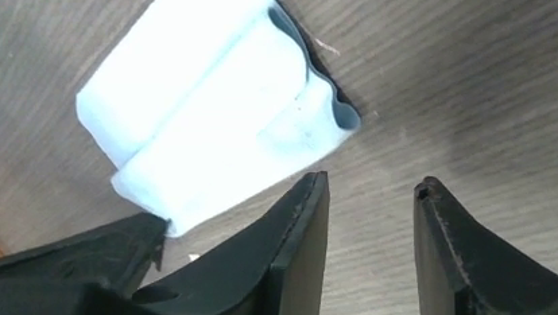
What is the distance between the camera and the point at (174, 256)?
A) 148 millimetres
B) 42 millimetres
C) 277 millimetres
D) 79 millimetres
C
What is the distance between the camera and the cloth located at (204, 104)?
A) 384 millimetres
B) 99 millimetres
C) 50 millimetres
D) 195 millimetres
D
What is the distance between the camera and the point at (138, 107)?
A) 228 millimetres
B) 107 millimetres
A
What is the distance between the camera and the point at (178, 181)?
A) 230 millimetres
B) 136 millimetres
A
What is the distance between the camera and the point at (402, 62)?
A) 141 millimetres
B) 198 millimetres
A
What is the distance between the camera and the point at (204, 197)?
A) 639 millimetres
B) 320 millimetres
C) 453 millimetres
D) 227 millimetres
D
From where the camera stands, is the point at (480, 210) or the point at (167, 120) closer?
A) the point at (167, 120)
B) the point at (480, 210)
B
